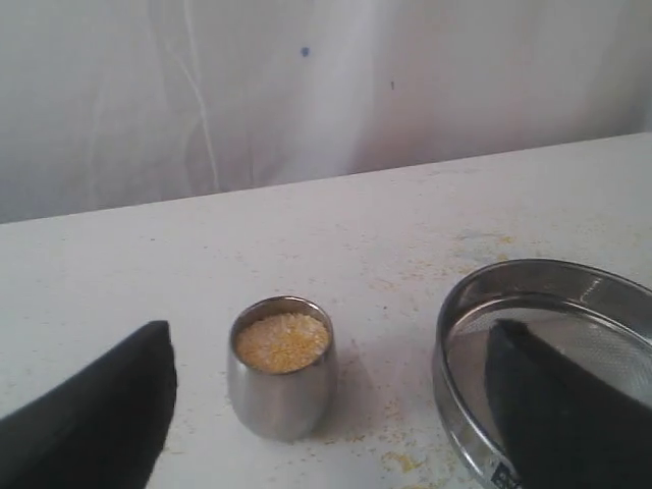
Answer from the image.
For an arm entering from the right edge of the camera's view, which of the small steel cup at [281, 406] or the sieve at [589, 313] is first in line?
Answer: the sieve
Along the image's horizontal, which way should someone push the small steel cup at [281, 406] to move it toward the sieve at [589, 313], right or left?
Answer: right
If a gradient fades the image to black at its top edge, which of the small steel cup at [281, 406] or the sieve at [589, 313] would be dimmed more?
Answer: the sieve
